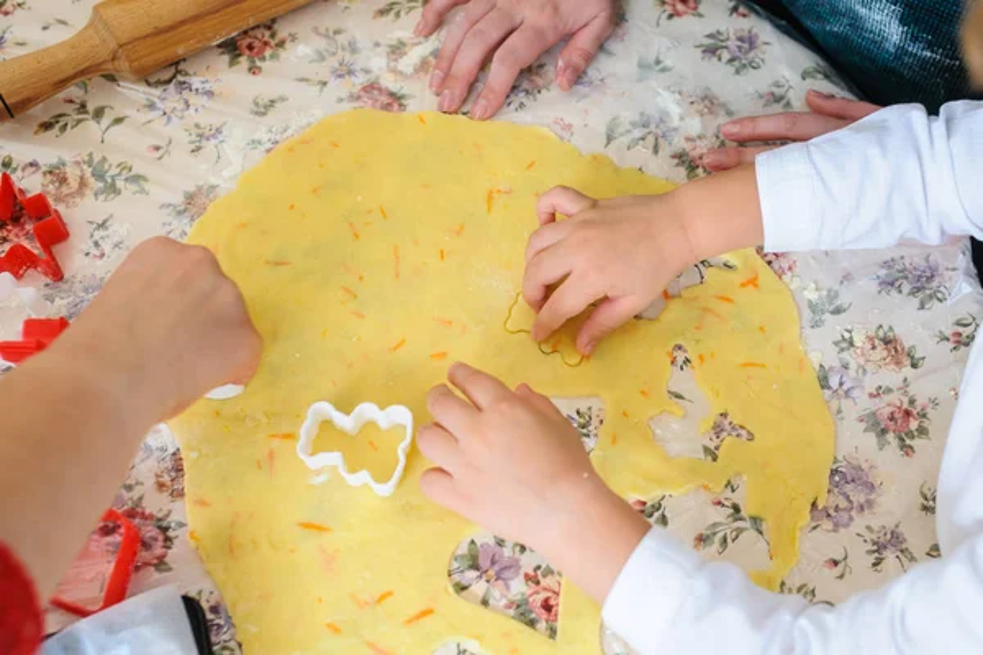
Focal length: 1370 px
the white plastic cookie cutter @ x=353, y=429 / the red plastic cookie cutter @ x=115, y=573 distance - 15.6 cm.
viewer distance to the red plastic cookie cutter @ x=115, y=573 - 75.6 cm.
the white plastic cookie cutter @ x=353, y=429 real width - 4.7 cm.
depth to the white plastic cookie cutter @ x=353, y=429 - 80.9 cm.
